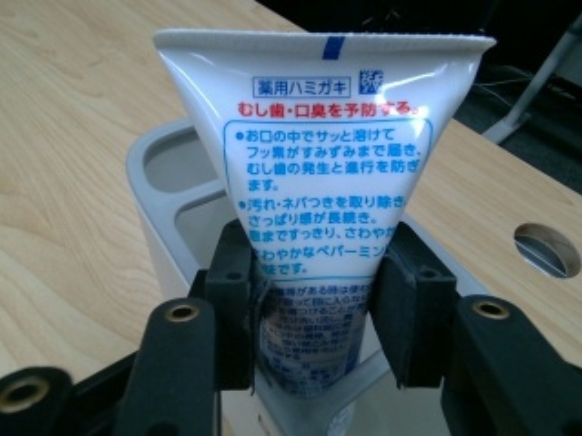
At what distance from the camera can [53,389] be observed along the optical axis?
0.176 ft

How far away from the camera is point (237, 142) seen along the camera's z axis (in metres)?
0.075

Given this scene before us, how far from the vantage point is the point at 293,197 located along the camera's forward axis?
0.077 meters

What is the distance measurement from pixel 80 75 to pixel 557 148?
1.699 meters

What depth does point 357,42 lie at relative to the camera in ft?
0.234

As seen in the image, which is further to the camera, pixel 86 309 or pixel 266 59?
pixel 86 309

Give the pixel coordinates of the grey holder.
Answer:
[160, 195]

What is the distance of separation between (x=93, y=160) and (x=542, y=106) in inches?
75.90

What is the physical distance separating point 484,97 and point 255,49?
6.152 feet

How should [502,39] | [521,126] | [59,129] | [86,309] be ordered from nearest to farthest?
[86,309], [59,129], [521,126], [502,39]

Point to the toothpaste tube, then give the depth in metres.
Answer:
[324, 155], 0.075 metres

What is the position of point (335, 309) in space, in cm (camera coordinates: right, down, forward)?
(0.9, 1.9, 8.3)

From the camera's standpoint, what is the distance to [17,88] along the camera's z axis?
0.324 meters

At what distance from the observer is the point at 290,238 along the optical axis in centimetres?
7.9

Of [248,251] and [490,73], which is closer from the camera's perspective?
[248,251]

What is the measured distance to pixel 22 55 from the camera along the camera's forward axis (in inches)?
13.88

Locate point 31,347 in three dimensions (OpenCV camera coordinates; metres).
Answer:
(-0.135, 0.068, 0.201)

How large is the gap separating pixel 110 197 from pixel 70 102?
11.4cm

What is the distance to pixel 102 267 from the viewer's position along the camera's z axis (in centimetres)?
23.4
